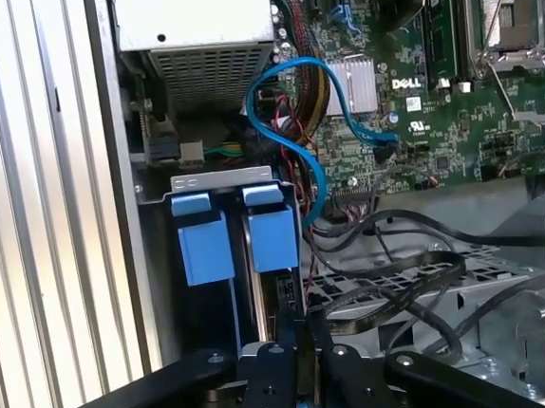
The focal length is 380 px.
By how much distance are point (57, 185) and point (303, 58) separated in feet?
0.741

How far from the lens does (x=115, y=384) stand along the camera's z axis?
315 millimetres

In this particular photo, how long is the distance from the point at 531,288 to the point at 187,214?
0.665 ft

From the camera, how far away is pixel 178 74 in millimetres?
182

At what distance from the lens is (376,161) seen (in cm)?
31.8

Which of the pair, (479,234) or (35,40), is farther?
(479,234)

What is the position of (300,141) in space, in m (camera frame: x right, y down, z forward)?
(0.019, -0.042, 0.254)

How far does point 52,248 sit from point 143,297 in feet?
0.647

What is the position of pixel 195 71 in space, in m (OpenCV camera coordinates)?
(-0.037, -0.064, 0.181)

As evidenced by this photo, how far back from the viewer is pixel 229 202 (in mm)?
174

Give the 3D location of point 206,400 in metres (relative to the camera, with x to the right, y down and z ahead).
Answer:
(-0.017, 0.050, 0.093)

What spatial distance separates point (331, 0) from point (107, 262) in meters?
0.282

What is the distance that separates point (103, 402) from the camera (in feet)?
0.264

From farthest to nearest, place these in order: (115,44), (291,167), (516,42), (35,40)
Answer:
(516,42), (35,40), (291,167), (115,44)

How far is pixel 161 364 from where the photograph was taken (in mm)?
154

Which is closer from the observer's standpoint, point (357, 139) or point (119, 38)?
point (119, 38)

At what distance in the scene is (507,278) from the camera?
25.6 cm

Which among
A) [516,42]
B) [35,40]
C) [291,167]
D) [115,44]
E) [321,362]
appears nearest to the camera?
[321,362]

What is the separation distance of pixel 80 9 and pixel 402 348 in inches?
13.75

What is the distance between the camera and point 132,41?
146 mm

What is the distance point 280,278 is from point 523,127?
0.299m

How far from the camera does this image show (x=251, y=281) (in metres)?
0.176
